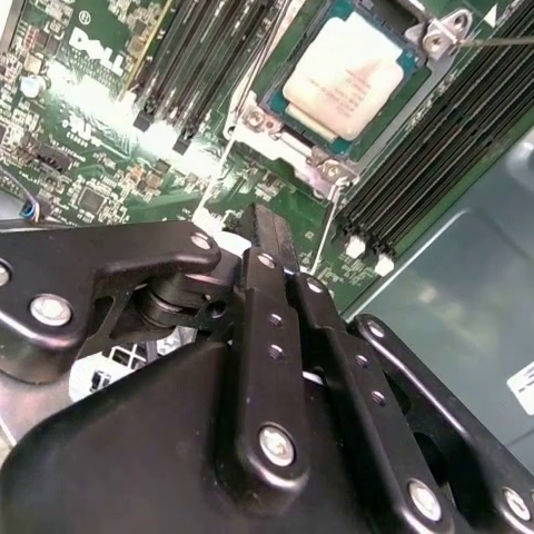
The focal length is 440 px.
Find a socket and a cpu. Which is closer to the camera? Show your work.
Socket: at (314, 166), depth ≈ 22.0 cm
Cpu: at (350, 81), depth ≈ 19.6 cm
Compare the depths: 19.6 < 22.0
Answer: cpu
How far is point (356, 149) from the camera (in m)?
0.220
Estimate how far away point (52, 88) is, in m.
0.210
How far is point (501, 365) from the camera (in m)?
0.168
